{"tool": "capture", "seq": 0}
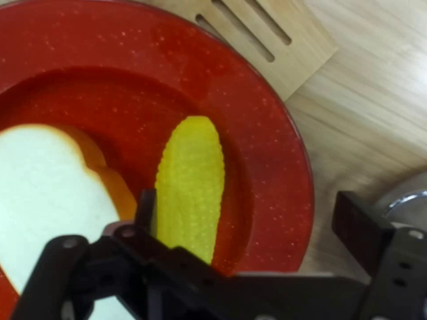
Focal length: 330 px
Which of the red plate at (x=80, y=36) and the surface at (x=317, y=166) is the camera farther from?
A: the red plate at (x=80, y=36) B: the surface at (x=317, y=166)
B
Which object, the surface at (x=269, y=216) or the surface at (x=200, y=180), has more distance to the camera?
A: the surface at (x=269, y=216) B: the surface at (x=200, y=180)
A
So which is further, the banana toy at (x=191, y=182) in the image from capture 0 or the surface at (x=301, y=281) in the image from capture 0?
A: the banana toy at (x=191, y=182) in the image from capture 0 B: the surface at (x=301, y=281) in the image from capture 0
A
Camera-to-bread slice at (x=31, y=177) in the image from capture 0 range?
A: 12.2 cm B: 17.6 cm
B
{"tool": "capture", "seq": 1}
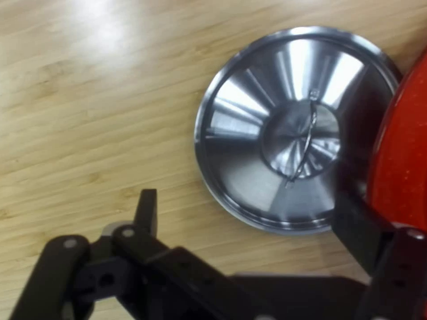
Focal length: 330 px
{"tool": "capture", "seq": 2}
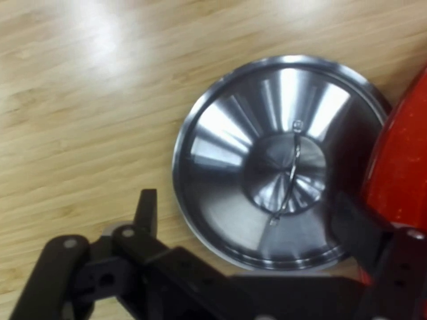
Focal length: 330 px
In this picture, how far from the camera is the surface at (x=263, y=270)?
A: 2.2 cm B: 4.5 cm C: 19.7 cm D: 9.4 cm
C
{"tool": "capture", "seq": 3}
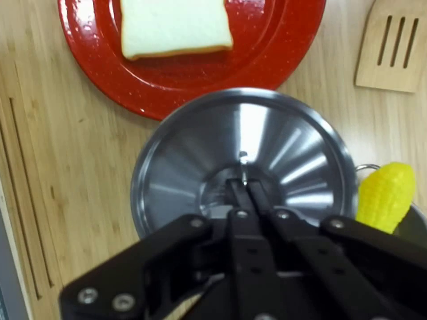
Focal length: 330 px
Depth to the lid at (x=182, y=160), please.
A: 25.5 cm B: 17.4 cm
B
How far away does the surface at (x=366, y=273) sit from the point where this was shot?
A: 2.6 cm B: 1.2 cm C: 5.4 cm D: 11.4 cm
D
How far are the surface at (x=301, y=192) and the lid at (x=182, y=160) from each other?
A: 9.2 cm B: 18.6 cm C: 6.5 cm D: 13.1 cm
C
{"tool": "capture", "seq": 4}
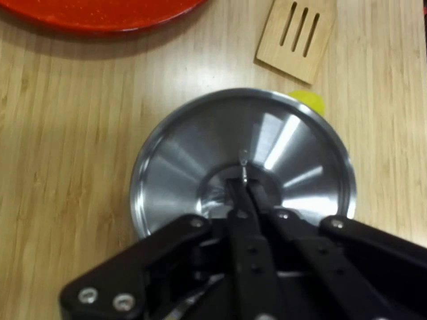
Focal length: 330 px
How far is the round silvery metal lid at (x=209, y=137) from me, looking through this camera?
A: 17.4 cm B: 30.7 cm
A
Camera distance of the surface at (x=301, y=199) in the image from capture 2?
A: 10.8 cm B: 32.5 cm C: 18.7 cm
C
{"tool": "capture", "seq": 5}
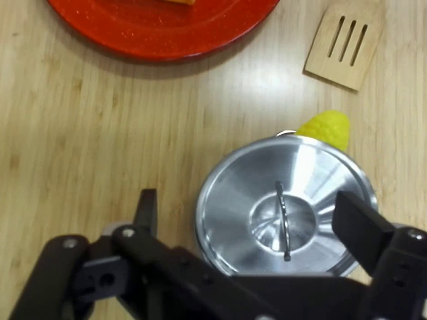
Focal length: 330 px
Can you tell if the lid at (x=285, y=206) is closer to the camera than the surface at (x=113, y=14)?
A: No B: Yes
B
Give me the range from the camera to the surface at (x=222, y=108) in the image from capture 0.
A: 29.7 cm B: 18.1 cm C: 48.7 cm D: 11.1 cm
B
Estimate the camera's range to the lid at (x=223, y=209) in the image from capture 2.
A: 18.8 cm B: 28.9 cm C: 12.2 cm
A
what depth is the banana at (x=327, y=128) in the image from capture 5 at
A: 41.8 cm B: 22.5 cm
B
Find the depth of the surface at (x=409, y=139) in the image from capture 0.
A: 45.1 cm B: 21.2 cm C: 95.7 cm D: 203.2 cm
B
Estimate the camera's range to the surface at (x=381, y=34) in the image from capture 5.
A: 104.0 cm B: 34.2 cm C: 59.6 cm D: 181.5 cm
B
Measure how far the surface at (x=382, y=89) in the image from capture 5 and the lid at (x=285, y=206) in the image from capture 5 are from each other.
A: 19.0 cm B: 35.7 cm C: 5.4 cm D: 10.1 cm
A
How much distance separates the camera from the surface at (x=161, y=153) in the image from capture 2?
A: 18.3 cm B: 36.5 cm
A
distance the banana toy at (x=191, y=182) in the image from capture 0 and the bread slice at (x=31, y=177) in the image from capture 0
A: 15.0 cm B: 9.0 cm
B
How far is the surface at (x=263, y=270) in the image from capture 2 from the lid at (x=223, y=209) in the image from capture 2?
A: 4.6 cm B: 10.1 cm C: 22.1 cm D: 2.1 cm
A
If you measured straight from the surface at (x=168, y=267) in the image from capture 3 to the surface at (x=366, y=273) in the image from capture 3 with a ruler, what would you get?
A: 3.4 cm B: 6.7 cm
B
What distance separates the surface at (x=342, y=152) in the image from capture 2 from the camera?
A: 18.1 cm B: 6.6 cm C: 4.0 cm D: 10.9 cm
A
